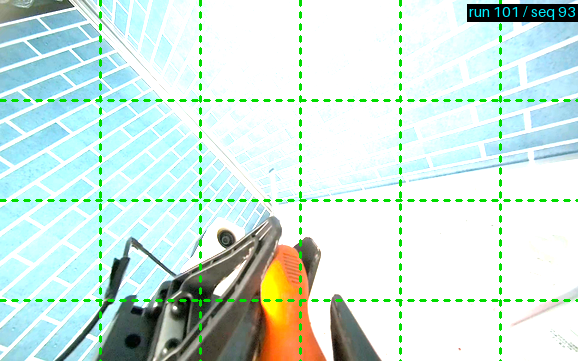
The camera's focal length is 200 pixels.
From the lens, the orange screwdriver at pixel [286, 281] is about 89 mm away.
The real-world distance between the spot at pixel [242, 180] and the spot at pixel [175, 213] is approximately 274 mm.
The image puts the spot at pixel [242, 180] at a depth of 849 mm.
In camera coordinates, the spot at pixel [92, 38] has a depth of 587 mm.
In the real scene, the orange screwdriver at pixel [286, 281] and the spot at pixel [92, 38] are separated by 881 mm, point to point.
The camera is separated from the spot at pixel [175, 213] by 664 mm.
